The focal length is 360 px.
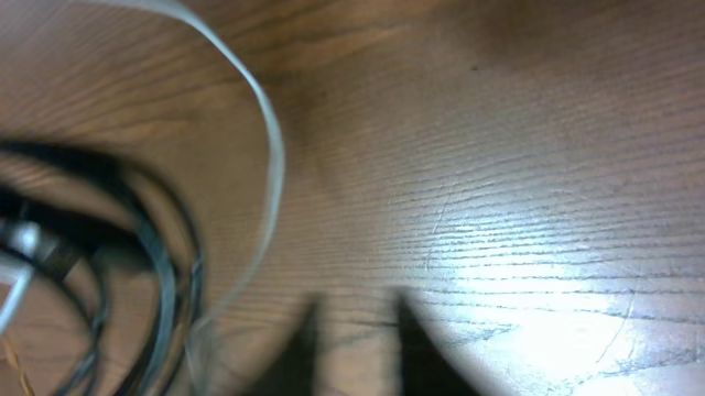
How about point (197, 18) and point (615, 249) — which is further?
point (197, 18)

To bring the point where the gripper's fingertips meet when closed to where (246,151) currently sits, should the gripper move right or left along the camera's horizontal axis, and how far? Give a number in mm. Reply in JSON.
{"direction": "left", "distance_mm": 76}

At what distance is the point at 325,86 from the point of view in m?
0.220

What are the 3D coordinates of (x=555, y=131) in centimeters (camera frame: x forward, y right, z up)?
(17.1, 9.9, 3.1)

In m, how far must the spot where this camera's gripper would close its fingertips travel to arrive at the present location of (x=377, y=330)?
0.172

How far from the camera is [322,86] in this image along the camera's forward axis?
0.221 m

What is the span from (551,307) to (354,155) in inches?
5.56

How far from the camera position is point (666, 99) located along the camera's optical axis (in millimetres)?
149

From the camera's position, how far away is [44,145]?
400mm

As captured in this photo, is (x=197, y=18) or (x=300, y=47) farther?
(x=197, y=18)

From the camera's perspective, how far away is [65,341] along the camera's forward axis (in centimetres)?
53.7

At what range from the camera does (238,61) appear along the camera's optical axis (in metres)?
0.244

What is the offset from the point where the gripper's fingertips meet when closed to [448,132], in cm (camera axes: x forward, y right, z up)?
(9.9, 5.4, 7.0)

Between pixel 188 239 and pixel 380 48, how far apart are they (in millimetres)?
240

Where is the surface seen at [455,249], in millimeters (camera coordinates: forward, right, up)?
(211, 63, -31)

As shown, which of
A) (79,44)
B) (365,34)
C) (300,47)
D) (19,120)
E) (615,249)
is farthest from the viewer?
(19,120)

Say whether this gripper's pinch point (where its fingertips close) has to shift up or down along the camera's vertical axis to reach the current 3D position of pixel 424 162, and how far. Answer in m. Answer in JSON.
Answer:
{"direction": "up", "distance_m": 0.054}

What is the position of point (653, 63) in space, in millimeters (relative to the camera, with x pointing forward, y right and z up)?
(148, 127, 56)

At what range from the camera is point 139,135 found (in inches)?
12.48

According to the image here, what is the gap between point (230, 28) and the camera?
0.240 metres

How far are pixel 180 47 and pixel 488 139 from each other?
0.230 metres

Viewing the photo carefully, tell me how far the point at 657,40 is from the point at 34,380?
0.958 metres

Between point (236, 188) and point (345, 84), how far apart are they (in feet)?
0.408

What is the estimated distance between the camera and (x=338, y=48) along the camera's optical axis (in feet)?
0.687

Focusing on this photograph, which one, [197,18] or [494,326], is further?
[197,18]

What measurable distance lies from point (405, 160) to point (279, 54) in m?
0.106

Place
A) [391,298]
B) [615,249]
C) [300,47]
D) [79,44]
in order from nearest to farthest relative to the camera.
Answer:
[615,249] → [300,47] → [391,298] → [79,44]
